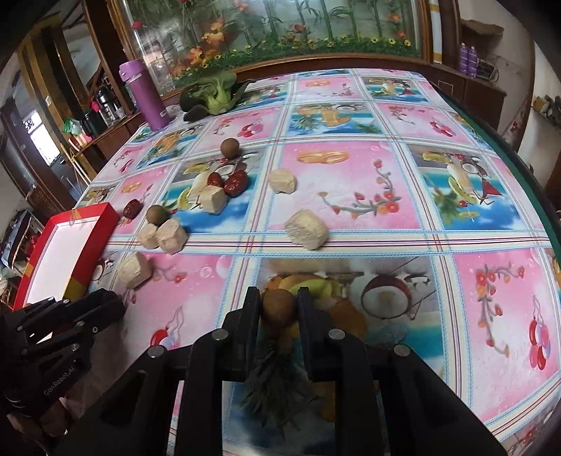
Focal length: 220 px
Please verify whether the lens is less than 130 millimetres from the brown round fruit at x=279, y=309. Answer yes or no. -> Yes
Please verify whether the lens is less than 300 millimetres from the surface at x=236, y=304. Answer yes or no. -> Yes
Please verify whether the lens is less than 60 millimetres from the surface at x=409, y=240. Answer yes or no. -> No
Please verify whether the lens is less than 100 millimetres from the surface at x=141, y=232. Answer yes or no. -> No
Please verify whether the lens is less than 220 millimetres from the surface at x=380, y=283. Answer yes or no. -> Yes
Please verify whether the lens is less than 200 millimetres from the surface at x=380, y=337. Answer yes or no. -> Yes
